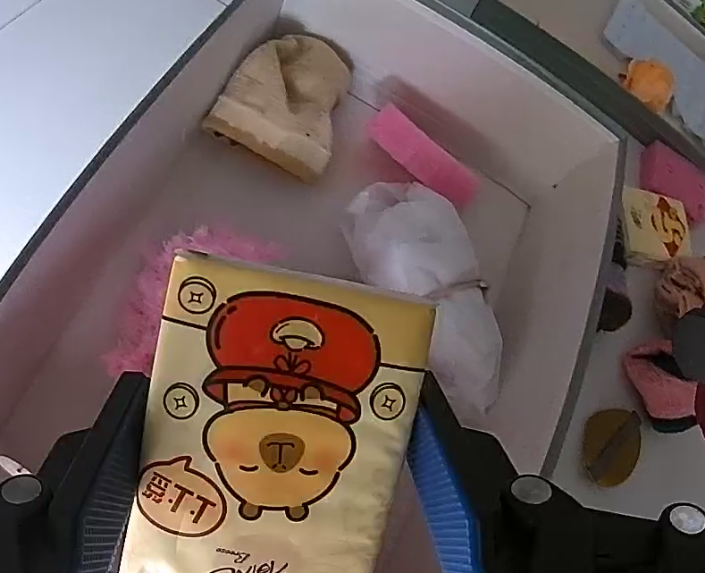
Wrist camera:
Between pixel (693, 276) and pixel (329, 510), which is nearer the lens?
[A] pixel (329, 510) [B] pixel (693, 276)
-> [A] pixel (329, 510)
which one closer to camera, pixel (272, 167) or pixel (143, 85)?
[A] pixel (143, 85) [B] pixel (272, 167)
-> [B] pixel (272, 167)
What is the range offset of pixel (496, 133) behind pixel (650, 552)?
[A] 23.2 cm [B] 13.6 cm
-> [A] 23.2 cm
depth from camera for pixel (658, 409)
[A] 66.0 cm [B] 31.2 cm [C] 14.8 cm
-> [B] 31.2 cm
